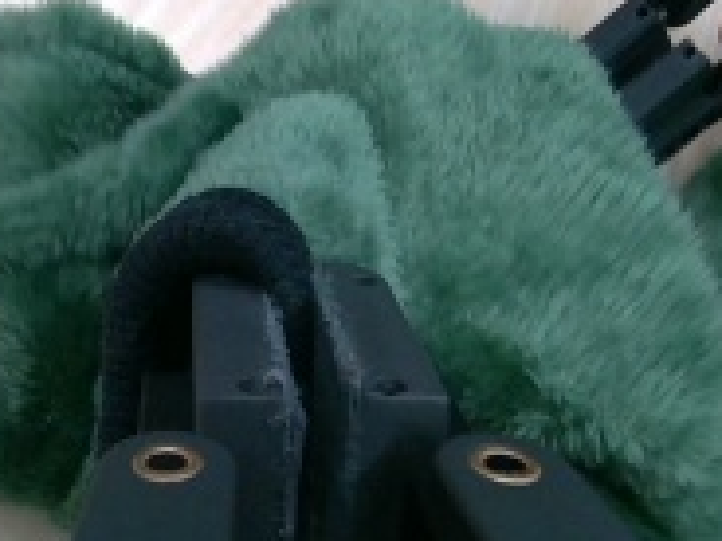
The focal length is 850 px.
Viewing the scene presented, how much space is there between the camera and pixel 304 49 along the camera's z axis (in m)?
0.160

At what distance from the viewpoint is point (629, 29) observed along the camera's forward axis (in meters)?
0.205

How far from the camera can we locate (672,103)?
0.201 meters

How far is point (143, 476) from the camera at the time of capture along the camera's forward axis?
0.226ft

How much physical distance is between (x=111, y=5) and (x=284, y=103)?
0.129 metres

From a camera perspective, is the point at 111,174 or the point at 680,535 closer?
the point at 680,535

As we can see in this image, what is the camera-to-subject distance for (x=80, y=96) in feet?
0.572

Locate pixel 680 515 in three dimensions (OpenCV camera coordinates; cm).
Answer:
(3.9, 3.1, 11.4)

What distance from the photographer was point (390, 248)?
12.4cm

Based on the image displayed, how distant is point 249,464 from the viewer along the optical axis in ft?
0.254

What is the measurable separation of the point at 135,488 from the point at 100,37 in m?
0.141

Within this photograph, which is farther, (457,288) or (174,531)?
(457,288)

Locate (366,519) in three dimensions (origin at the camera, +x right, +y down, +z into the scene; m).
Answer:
(0.000, 0.023, 0.079)

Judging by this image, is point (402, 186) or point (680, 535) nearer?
point (680, 535)

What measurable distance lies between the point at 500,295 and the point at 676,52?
0.106 meters

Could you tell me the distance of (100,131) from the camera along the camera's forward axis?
0.175 metres

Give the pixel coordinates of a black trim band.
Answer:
[213, 245]

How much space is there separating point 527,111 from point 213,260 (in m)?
0.078
